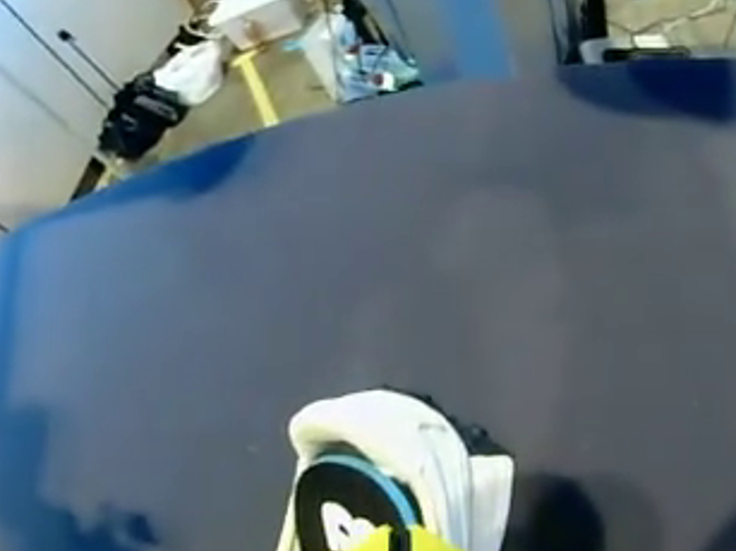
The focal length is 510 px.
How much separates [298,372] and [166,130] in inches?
84.79

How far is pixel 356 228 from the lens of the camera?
0.371 metres

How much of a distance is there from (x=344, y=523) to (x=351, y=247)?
0.223m

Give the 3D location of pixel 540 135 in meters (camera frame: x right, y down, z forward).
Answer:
(0.124, -0.106, 0.348)

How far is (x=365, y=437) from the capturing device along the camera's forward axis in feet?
0.537

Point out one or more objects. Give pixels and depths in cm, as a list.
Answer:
- sneaker (372,463): 16.3 cm

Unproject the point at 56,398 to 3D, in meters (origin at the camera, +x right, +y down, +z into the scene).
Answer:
(-0.316, 0.113, 0.430)

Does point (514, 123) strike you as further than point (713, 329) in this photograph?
Yes

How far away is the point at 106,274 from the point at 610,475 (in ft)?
1.587

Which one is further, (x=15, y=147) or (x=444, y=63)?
(x=15, y=147)

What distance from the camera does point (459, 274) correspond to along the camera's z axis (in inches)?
12.56

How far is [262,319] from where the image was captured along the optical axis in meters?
0.364

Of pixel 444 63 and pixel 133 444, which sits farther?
pixel 444 63

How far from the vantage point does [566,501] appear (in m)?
0.229

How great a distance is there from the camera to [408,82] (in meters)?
1.080

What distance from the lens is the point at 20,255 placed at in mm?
610

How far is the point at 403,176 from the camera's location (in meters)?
0.378

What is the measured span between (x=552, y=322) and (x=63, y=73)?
8.003 feet
